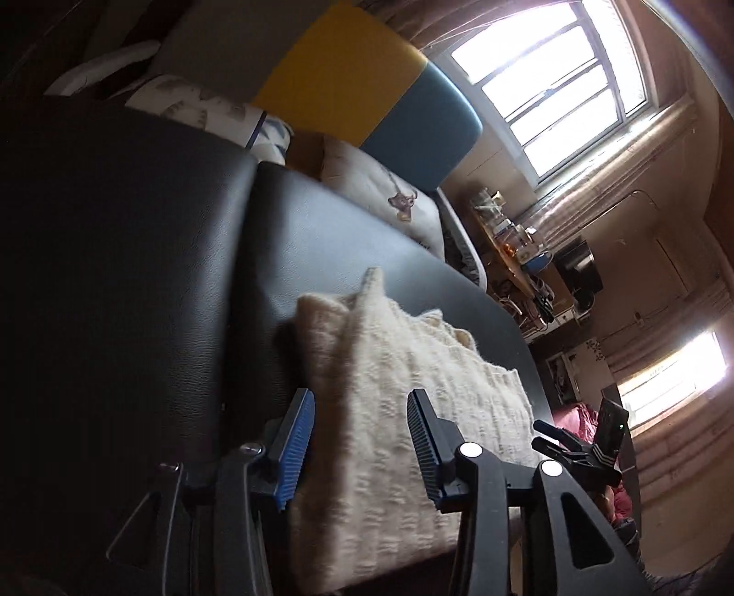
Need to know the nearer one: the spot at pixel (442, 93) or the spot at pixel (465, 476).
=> The spot at pixel (465, 476)
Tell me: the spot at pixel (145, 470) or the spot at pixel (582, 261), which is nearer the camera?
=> The spot at pixel (145, 470)
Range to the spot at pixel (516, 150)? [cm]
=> 115.9 cm
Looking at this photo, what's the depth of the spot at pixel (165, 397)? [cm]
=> 12.6 cm
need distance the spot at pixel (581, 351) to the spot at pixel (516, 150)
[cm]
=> 218.2 cm
